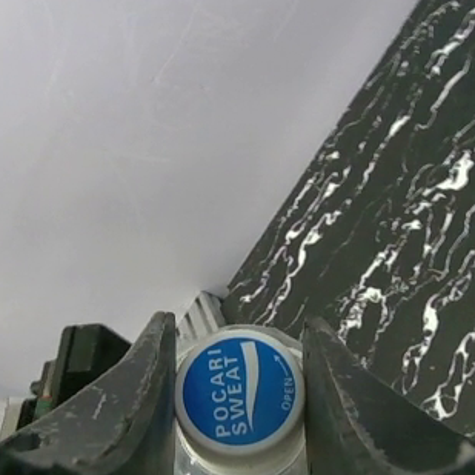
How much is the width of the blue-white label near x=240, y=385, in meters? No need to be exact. Looks like 0.02 meters.
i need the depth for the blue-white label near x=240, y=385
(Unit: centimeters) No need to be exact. It's about 13 centimeters away.
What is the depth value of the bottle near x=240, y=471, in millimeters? I'd estimate 125 millimeters.
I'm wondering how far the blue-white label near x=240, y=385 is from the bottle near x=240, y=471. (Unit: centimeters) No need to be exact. 2 centimeters or so.
